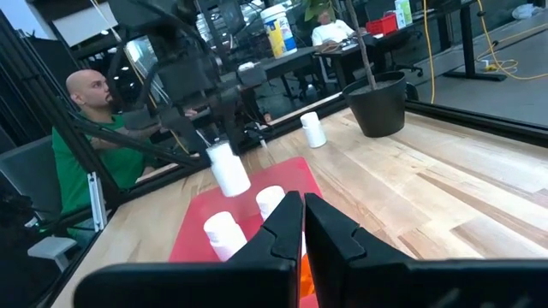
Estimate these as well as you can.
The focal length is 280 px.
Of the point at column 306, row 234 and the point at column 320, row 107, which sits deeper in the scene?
the point at column 320, row 107

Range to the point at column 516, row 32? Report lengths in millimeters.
3589 mm

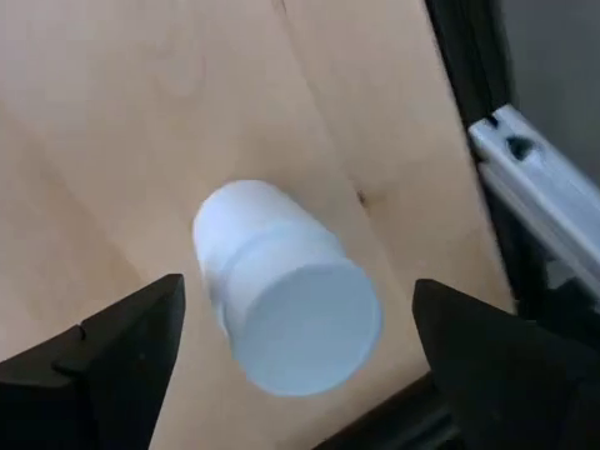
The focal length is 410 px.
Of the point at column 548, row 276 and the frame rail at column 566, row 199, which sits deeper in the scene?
the point at column 548, row 276

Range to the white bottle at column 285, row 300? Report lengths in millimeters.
97 mm

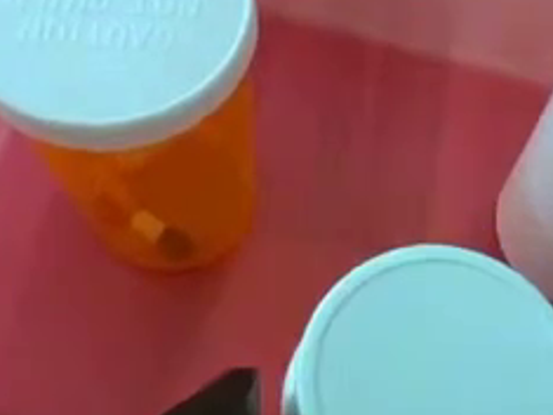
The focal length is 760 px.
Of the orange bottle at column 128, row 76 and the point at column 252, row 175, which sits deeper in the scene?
the point at column 252, row 175

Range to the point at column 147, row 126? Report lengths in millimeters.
114 mm

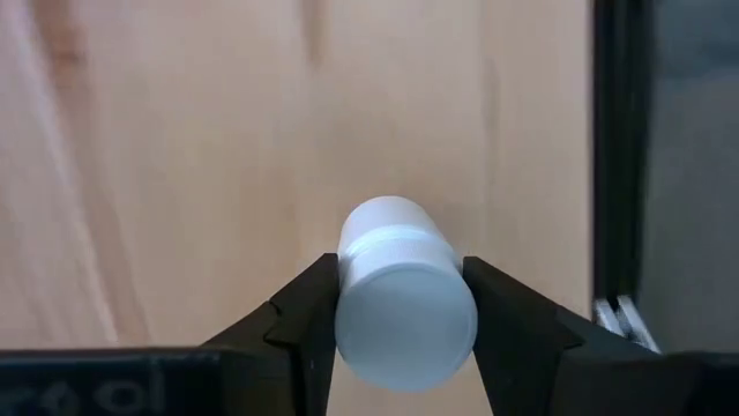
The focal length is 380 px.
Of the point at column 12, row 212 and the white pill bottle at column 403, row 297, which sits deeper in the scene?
the point at column 12, row 212

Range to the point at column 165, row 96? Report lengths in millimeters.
153 mm

